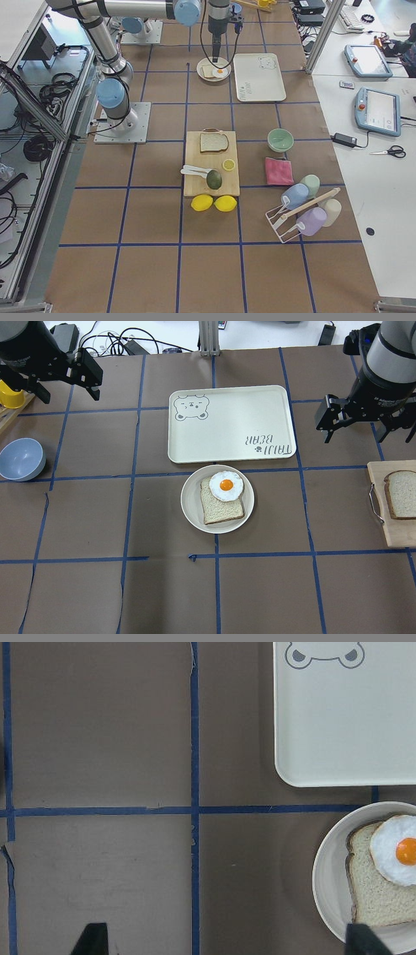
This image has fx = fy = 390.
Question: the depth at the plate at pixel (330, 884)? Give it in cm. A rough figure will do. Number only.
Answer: 51

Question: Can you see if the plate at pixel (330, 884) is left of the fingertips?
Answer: nope

